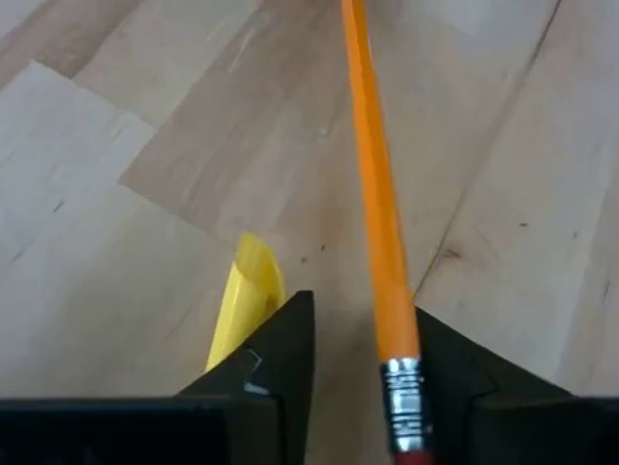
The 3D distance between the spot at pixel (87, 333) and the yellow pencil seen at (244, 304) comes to 39 millimetres.
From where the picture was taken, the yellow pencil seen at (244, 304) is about 106 millimetres away.
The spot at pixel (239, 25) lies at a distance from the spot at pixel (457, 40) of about 79 millimetres.
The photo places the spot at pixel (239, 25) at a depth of 140 millimetres.
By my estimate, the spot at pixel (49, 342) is 100 millimetres from the camera.
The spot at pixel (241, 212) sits 119 millimetres from the camera.
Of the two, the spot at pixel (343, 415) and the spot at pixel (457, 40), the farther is the spot at pixel (457, 40).
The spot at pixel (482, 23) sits 157 millimetres from the camera.
